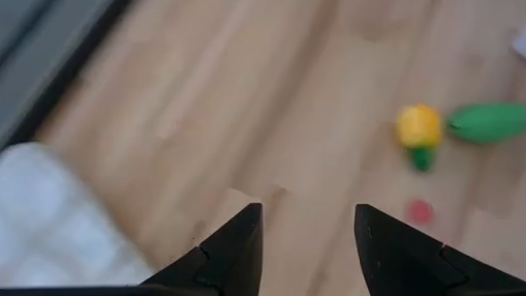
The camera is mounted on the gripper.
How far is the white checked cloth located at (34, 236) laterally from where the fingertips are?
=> Probably 260 mm left.
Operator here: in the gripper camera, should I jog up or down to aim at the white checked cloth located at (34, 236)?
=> Down from the camera's view.
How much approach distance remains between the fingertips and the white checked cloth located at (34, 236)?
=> Approx. 194 mm.
